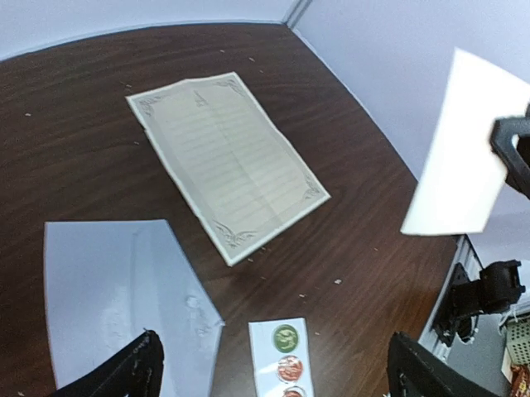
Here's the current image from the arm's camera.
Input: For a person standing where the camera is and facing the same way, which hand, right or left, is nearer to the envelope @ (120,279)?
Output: left
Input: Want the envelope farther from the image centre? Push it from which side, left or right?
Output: right
